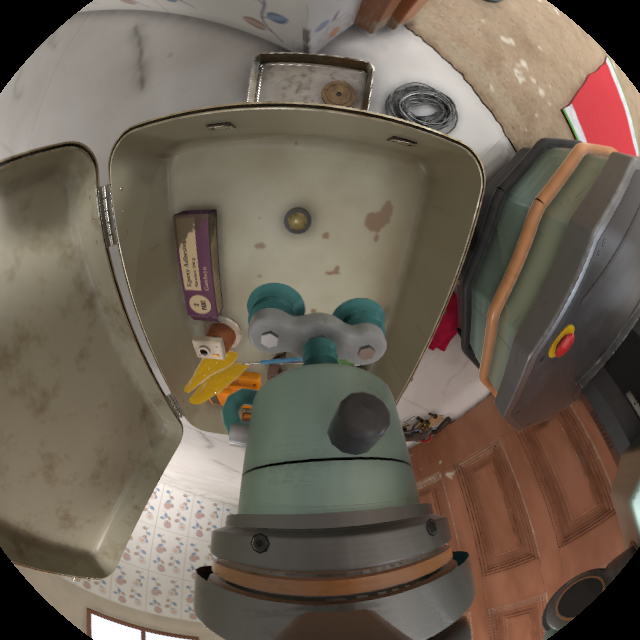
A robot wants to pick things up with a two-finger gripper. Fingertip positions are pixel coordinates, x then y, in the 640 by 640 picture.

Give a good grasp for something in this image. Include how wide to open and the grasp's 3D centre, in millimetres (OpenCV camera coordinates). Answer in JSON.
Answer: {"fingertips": [[278, 214], [317, 224]], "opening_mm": 61, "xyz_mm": [-33, -150, 331]}

